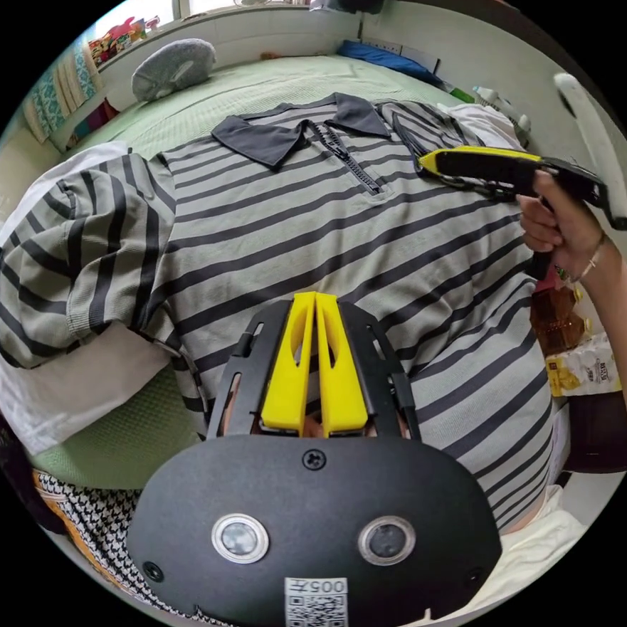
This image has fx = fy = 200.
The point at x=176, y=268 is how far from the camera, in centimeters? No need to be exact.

17 cm

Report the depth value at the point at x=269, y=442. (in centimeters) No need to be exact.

5 cm

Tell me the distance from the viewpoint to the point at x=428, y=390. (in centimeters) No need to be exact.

17 cm

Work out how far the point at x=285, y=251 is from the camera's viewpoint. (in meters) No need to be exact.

0.19 m

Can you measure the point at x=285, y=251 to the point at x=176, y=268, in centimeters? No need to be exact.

11 cm

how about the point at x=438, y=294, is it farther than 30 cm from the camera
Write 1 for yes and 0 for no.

0

